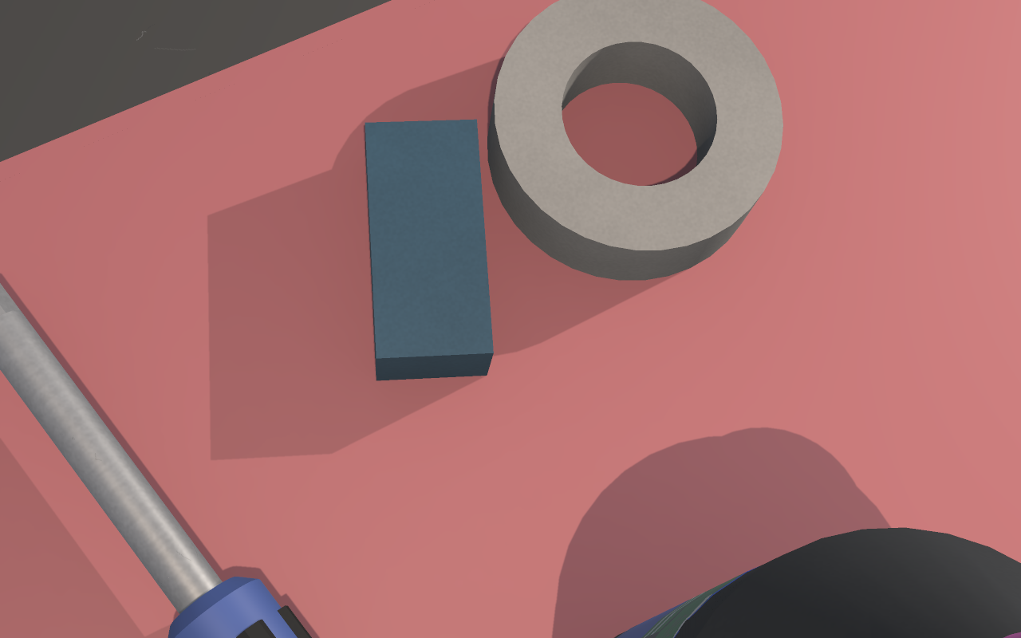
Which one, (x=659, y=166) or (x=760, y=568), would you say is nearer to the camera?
(x=760, y=568)

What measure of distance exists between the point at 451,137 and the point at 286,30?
0.37 metres

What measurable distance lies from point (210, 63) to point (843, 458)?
0.41 meters

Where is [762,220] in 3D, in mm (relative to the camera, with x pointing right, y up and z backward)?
(54, 21, -309)

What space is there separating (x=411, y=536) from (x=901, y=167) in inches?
5.27

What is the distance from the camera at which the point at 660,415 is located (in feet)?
0.96

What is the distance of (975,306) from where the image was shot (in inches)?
12.10

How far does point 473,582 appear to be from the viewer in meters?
0.28

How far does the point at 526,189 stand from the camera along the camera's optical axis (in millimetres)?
285

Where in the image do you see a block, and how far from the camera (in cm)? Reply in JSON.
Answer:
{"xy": [427, 250], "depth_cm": 28.2}

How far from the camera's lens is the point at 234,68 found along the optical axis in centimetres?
30.8

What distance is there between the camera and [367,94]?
0.31 metres

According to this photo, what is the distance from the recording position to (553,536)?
28.5cm

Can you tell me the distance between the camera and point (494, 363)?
11.58 inches

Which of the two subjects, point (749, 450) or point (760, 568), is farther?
point (749, 450)

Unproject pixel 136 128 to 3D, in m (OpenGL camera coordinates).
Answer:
(-0.078, 0.040, -0.302)
